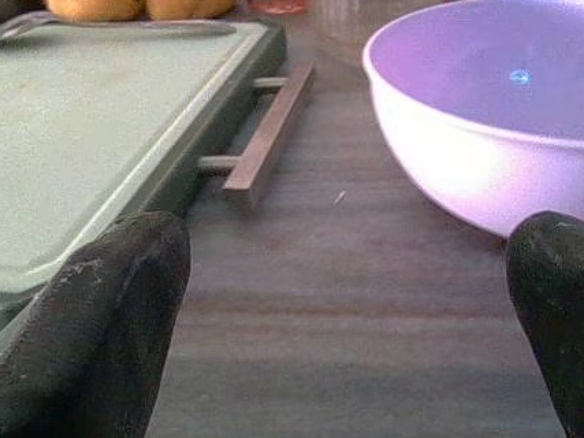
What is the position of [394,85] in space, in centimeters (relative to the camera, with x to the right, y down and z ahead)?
(4.0, -5.2, 21.2)

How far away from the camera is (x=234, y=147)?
271 mm

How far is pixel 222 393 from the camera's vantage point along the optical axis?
0.16 m

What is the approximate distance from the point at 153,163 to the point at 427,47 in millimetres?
125

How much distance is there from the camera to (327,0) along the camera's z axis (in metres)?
0.35

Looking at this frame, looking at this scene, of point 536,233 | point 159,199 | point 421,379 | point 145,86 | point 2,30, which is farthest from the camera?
point 2,30

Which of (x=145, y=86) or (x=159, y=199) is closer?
(x=159, y=199)

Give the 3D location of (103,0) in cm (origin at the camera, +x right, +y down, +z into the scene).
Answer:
(-14.4, -16.7, 42.2)

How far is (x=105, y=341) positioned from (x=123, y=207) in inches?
5.91

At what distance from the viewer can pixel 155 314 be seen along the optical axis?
8.1 cm

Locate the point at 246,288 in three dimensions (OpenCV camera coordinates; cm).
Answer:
(-1.6, 2.4, 19.5)

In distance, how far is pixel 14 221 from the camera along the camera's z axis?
0.21 metres

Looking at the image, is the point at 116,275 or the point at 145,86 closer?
the point at 116,275

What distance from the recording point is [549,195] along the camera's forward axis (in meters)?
0.15

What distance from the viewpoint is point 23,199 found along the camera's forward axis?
8.66 inches

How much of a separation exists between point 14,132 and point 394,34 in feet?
0.62

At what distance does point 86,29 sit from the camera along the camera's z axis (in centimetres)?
40.2

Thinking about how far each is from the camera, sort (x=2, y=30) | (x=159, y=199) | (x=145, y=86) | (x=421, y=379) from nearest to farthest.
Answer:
(x=421, y=379) < (x=159, y=199) < (x=145, y=86) < (x=2, y=30)

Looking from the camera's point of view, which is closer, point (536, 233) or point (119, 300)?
point (119, 300)

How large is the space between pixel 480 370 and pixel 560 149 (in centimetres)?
6.6

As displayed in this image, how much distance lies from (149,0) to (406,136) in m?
0.33

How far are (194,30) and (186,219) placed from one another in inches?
7.70

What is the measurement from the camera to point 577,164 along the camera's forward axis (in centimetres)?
13.8
